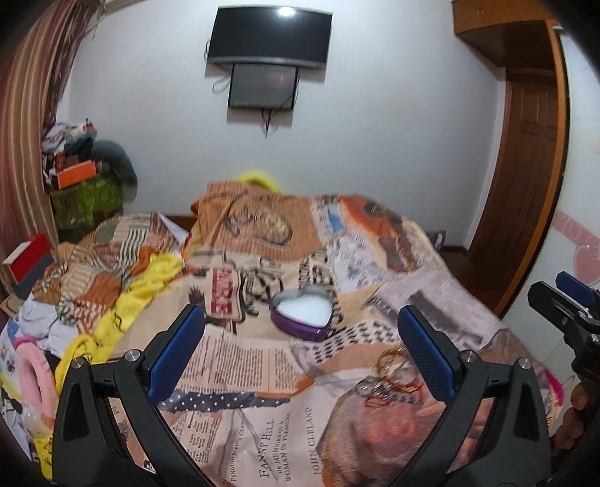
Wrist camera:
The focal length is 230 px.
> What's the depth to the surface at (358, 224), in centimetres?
79.9 cm.
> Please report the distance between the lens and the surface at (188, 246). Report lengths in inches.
25.6 in.
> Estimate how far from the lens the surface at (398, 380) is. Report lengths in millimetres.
212 mm.
